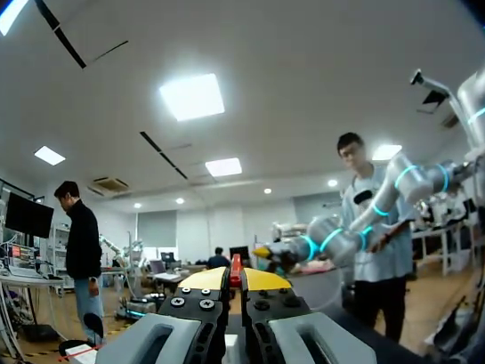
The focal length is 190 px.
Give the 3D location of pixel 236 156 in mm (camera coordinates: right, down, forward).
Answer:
(-91, -443, 3222)

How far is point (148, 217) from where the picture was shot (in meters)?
5.118

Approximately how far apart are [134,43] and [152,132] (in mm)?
1342

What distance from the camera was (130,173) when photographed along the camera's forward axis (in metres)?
3.242

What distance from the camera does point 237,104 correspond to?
2.086 metres

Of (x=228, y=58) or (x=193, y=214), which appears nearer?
(x=228, y=58)

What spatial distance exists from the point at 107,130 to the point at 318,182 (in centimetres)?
453.8

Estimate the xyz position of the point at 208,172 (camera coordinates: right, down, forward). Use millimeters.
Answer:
(-671, -178, 3710)

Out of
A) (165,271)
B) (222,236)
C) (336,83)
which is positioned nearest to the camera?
(336,83)

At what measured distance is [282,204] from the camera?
16.570ft

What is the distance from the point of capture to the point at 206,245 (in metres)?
4.773

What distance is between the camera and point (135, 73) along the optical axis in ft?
4.548

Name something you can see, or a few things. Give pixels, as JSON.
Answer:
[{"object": "red strip", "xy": [234, 270]}]

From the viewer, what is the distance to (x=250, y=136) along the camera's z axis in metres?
2.721

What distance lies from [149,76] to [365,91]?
2538 millimetres

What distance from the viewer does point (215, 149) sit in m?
2.940

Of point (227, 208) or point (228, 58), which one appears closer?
point (228, 58)

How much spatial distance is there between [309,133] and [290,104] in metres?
0.808
